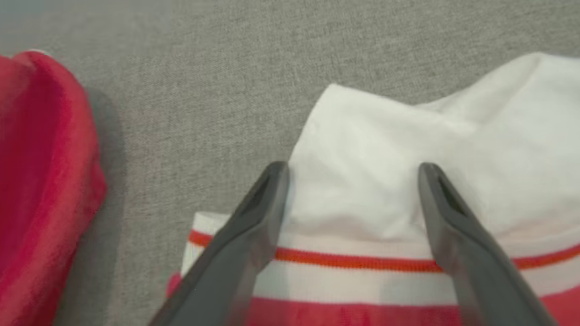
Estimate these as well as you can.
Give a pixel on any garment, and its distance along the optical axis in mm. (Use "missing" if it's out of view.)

579,145, 91 mm

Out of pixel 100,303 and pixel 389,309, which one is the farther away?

pixel 100,303

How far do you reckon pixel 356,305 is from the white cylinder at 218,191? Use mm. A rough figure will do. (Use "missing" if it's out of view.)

missing

